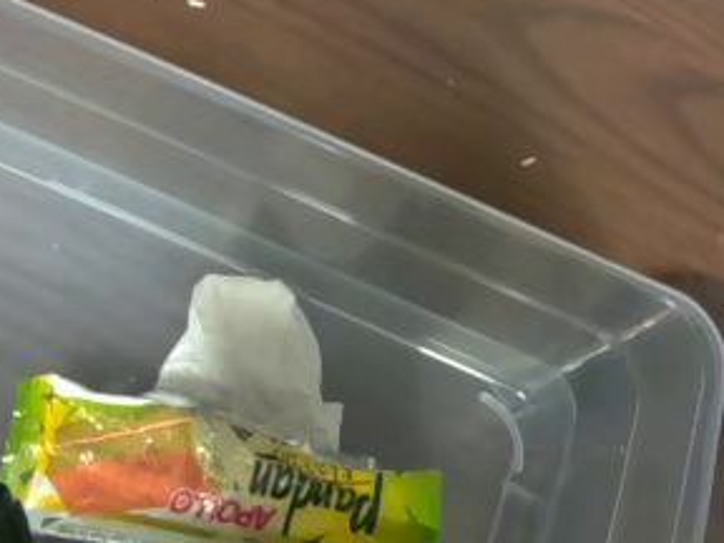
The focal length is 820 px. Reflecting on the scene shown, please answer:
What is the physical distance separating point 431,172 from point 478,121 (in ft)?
0.119

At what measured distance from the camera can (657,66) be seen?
39.7 centimetres

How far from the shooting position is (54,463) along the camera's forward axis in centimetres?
25.4

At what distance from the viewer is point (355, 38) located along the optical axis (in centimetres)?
37.1

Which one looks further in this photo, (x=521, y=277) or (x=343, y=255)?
(x=343, y=255)

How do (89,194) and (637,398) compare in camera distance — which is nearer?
(637,398)

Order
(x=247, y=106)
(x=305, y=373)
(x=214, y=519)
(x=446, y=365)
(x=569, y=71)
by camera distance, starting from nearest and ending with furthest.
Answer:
1. (x=247, y=106)
2. (x=214, y=519)
3. (x=305, y=373)
4. (x=446, y=365)
5. (x=569, y=71)

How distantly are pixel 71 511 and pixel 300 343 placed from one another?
8.6 centimetres

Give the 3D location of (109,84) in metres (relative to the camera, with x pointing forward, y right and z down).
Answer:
(0.237, -0.073, -0.054)

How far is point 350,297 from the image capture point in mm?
312

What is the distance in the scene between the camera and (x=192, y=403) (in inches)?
10.20

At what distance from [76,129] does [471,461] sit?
0.599 feet

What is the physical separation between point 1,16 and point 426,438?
0.649 feet

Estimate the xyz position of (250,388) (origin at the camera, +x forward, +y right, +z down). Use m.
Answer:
(0.269, -0.036, 0.038)

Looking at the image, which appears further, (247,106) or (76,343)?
(76,343)

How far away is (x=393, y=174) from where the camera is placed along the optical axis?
0.227 meters

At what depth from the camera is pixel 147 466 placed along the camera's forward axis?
0.250m

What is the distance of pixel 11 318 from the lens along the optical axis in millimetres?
296

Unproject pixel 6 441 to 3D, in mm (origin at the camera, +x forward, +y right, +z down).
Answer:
(280, -119, 57)

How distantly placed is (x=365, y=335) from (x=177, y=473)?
0.093 metres

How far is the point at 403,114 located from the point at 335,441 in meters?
0.154

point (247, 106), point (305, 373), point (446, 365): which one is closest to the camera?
point (247, 106)

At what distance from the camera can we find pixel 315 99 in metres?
0.354
